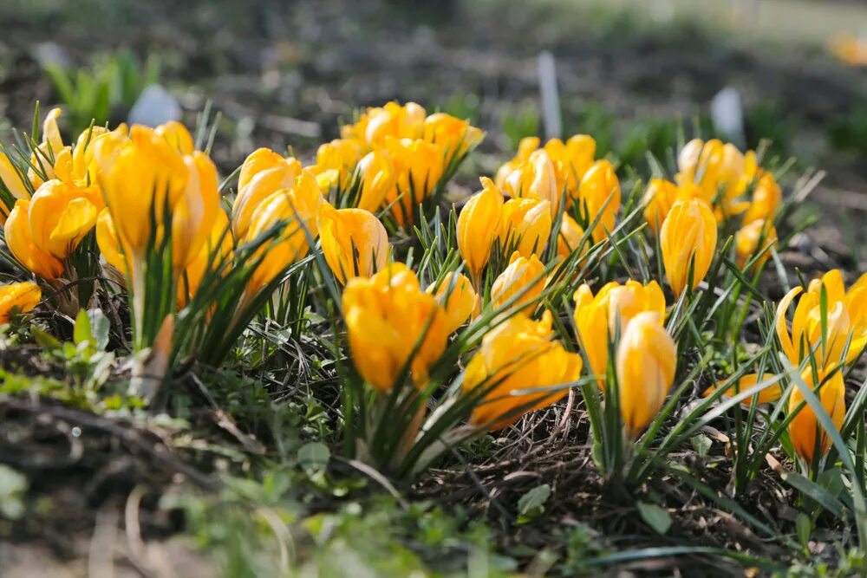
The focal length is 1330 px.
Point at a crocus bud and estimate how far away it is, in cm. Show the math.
Pixel: (144, 187)
Edges: (133, 253), (154, 132)
Span in the image = √((154 − 133)² + (253 − 132)²) = 123 px
Actual span ≈ 4.2 cm
Distance from the camera = focal length × actual span / span in the image = 1330 × 4.2 / 123 = 45.4 cm
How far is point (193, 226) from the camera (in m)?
0.458
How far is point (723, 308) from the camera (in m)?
0.671
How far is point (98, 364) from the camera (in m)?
0.488
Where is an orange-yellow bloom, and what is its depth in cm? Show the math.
Pixel: (393, 327)
Edges: (377, 273), (416, 385)
Span in the image = √((416 − 377)² + (385 − 273)²) = 119 px
Actual span ≈ 4.0 cm
Distance from the camera = focal length × actual span / span in the image = 1330 × 4.0 / 119 = 44.7 cm
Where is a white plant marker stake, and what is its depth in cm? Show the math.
Pixel: (550, 96)
Edges: (544, 50), (553, 138)
Span in the image = √((553 − 544)² + (138 − 50)²) = 88 px
Actual span ≈ 6.9 cm
Distance from the camera = focal length × actual span / span in the image = 1330 × 6.9 / 88 = 104.3 cm
